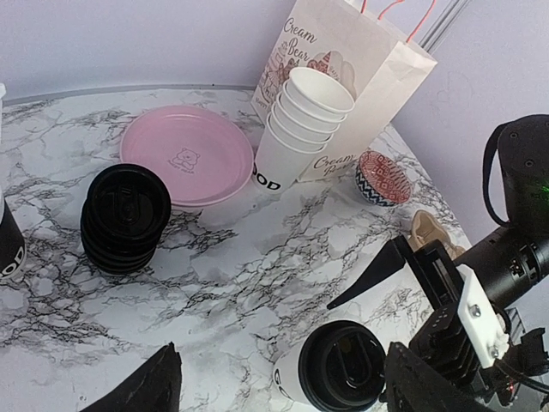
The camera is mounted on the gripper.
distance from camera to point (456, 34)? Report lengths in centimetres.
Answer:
Approximately 59.3 cm.
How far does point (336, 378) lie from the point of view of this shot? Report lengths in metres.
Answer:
Estimated at 0.203 m.
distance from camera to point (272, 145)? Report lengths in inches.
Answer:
I'd say 14.5 in.
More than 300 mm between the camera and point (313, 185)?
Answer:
Yes
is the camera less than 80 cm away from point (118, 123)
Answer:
Yes
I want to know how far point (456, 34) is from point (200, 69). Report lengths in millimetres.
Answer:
~682 mm
